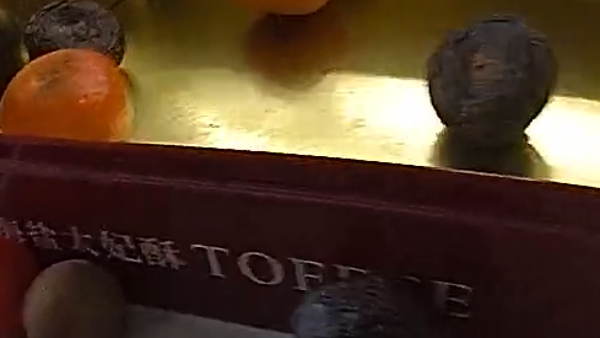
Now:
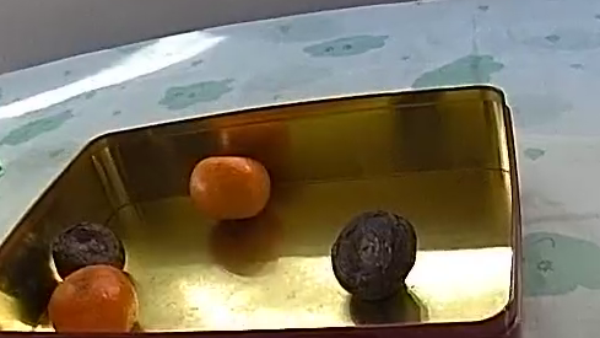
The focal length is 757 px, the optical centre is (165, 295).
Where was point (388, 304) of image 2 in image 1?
[504, 156]
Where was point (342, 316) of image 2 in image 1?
[436, 162]
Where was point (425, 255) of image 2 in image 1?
[559, 99]
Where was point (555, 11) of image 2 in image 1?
out of view
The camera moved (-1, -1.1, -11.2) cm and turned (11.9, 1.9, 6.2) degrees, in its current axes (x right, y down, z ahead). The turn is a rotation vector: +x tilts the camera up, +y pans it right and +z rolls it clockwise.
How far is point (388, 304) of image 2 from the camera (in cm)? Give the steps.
Same point in image 1: (504, 156)
Lens distortion: too large to triangulate
Depth by eye ≈ 31.4 cm
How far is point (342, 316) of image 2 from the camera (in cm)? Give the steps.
Same point in image 1: (436, 162)
Lens distortion: too large to triangulate
Depth by eye ≈ 31.8 cm
